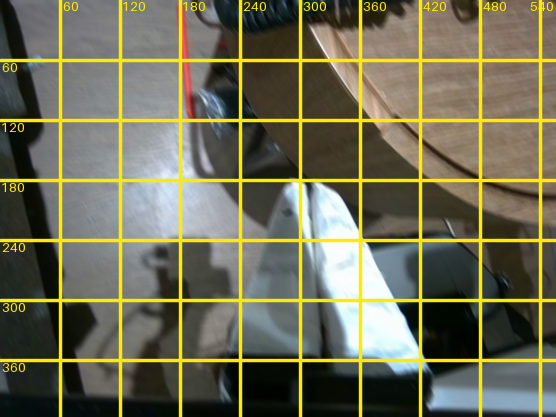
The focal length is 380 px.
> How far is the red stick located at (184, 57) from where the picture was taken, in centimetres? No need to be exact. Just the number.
78
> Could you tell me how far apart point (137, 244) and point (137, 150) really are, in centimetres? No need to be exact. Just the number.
19
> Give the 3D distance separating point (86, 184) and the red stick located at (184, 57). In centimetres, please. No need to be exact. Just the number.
33
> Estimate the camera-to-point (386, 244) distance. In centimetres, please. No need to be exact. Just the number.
62
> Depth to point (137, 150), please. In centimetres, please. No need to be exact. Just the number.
75
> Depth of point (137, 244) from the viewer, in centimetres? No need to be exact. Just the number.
76
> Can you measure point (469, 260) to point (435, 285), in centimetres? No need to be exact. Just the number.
8
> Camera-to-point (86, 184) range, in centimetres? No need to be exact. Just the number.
73
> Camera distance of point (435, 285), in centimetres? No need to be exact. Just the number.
63
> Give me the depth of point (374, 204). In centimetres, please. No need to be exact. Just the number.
34
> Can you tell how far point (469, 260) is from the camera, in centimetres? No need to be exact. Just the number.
65
